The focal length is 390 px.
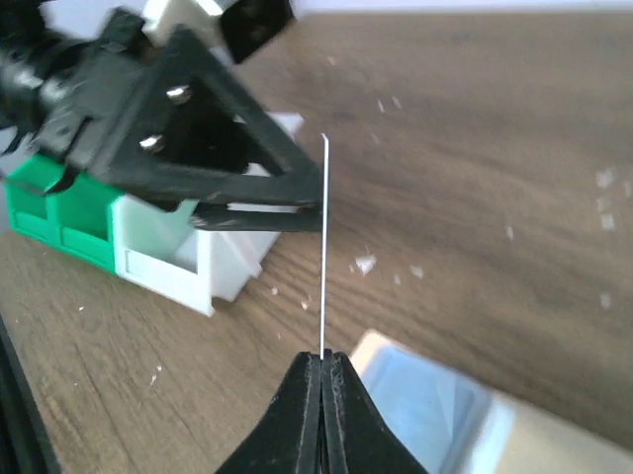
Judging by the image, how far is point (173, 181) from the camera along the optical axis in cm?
14.4

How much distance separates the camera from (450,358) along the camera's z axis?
243 millimetres

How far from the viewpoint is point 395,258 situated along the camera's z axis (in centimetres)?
30.7

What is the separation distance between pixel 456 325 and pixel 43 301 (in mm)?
420

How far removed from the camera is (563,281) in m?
0.252

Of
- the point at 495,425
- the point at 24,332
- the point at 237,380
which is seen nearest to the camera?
the point at 495,425

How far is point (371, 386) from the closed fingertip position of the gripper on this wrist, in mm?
156

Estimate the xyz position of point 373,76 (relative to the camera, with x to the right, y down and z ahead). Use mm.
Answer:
(79, -215, 514)

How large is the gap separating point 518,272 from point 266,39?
22.2 cm

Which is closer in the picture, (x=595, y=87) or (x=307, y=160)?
(x=307, y=160)

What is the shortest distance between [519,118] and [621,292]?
19.9cm

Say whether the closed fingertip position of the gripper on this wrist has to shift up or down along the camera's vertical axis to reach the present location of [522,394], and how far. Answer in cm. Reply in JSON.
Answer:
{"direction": "down", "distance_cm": 5.5}

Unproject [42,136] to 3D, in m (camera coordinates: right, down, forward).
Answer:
(-0.101, -0.037, 0.142)

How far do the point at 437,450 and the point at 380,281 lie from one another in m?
0.126

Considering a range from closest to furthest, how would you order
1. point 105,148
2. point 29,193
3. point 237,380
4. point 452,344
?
1. point 105,148
2. point 452,344
3. point 237,380
4. point 29,193

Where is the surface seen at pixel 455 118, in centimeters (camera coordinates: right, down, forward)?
(14.7, -12.4, 40.1)

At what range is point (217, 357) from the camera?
0.977ft

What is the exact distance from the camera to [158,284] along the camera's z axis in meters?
0.321

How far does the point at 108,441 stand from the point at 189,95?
263 millimetres

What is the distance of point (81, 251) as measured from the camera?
39.0 centimetres

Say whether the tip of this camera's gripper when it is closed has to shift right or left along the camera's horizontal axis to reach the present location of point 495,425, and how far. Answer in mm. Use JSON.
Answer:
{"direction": "right", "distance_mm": 94}

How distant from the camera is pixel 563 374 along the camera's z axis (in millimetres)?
217

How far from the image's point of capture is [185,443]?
26.0 centimetres

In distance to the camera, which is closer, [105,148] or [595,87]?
[105,148]

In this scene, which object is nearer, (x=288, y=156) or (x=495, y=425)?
(x=288, y=156)

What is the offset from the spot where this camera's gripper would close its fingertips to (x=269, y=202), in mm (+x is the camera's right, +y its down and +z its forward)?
(-19, -48, 58)

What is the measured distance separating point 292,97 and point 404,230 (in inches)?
12.42
